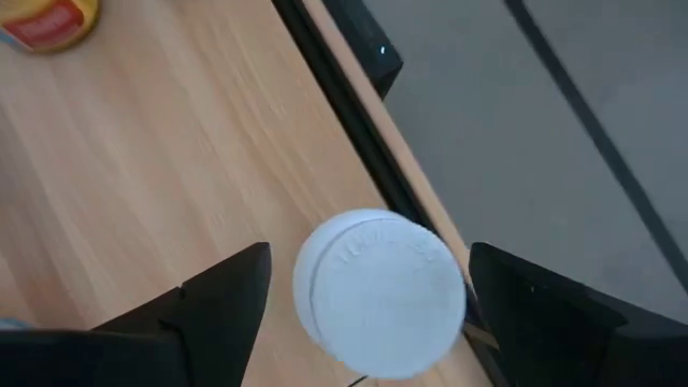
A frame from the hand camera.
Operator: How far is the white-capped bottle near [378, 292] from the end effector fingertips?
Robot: approx 0.012 meters
